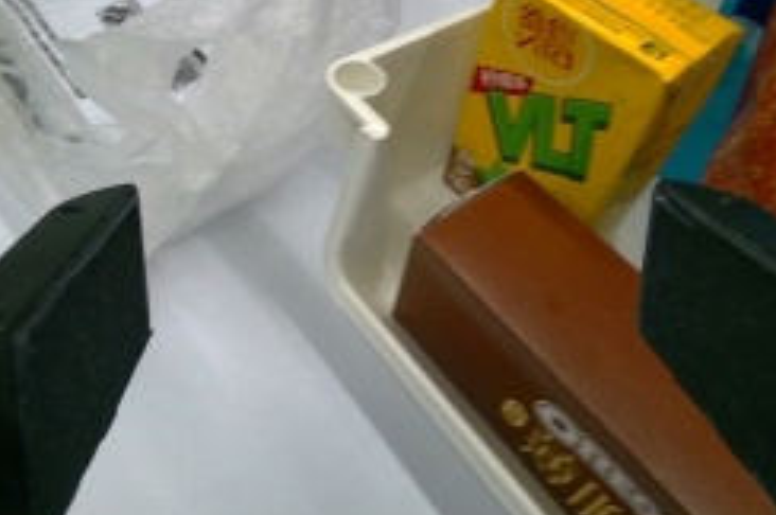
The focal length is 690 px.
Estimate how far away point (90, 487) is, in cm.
20.9
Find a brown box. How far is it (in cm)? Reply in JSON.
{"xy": [516, 294], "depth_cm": 19.9}
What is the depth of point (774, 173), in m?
0.230
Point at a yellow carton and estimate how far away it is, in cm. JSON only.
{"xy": [605, 52], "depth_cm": 20.2}
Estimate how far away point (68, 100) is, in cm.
25.7
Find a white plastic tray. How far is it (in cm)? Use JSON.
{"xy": [395, 84], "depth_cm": 24.0}
